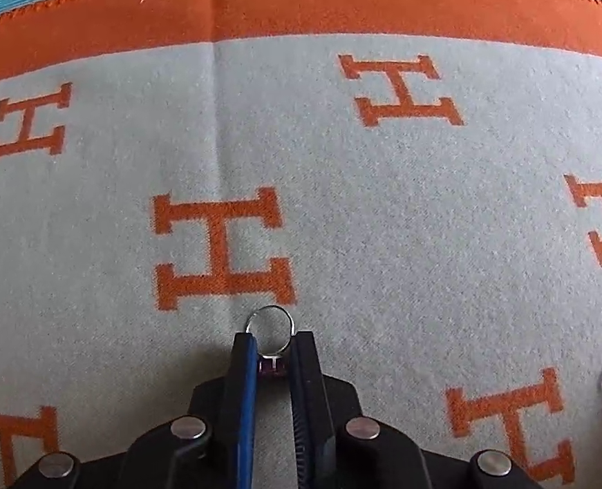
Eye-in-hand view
What's the depth of the surface at x=445, y=419 in this frame?
A) 3 in
B) 5 in
B) 5 in
From the camera, how far is the surface at x=107, y=320?
A) 5 in
B) 2 in
A) 5 in
Of the two, the surface at x=451, y=124 and the surface at x=337, y=254, which one is farther back?
A) the surface at x=337, y=254
B) the surface at x=451, y=124
B) the surface at x=451, y=124
Given the surface at x=358, y=258 and the surface at x=16, y=37, return the one farther from the camera.
A) the surface at x=16, y=37
B) the surface at x=358, y=258
A) the surface at x=16, y=37
